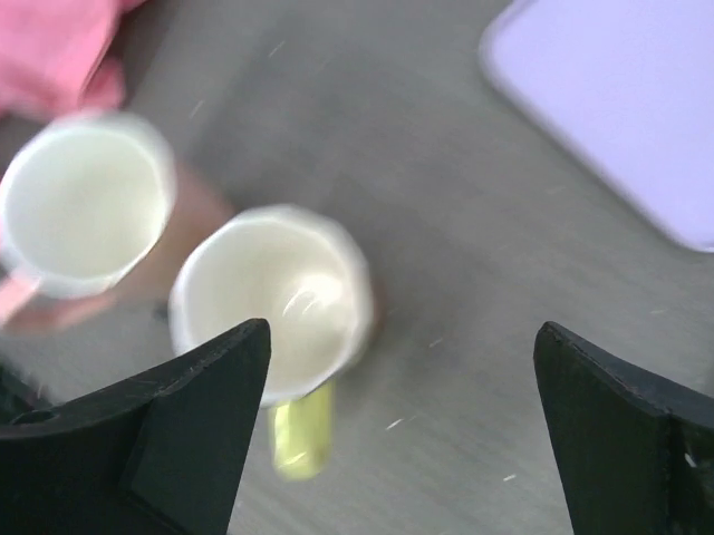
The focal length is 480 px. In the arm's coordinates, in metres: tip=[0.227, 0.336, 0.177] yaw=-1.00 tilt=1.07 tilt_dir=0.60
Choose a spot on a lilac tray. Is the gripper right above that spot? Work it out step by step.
Lilac tray: at (707, 97)
Spot straight below the gripper: (416, 350)
Offset right in the picture ≈ 0.200 m
Offset up in the picture ≈ 0.170 m
Picture right, in the arm's axes = (cos(yaw), sin(yaw)) = (cos(-1.00), sin(-1.00)) = (0.540, -0.841)
Picture up, in the arm's axes = (-sin(yaw), cos(yaw)) = (0.841, 0.540)
Move = offset right × picture right + offset up × picture up = 0.200 × (0.540, -0.841) + 0.170 × (0.841, 0.540) = (0.251, -0.076) m
Goal = tip + move = (0.227, 0.336) + (0.251, -0.076) = (0.478, 0.260) m
Length of the move = √(0.251² + (-0.076)²) = 0.262 m
Lined up (within 0.02 m)? 0.262 ≥ 0.02, so no
